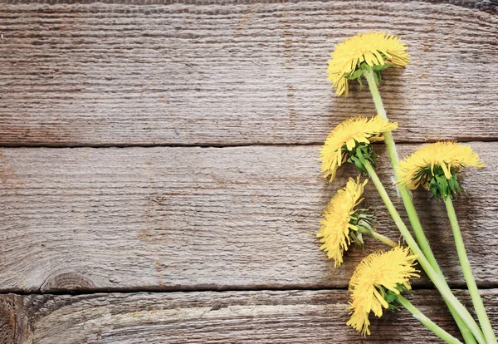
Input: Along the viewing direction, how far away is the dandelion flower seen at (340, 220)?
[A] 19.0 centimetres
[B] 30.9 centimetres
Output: B
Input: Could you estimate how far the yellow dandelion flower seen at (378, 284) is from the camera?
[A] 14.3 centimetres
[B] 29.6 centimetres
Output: B
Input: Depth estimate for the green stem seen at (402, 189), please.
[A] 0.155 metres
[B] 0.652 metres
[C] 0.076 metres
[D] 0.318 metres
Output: D
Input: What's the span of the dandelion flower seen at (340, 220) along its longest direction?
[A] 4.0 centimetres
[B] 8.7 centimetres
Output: A
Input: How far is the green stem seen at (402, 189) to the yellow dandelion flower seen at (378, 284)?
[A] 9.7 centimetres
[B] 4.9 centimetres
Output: B
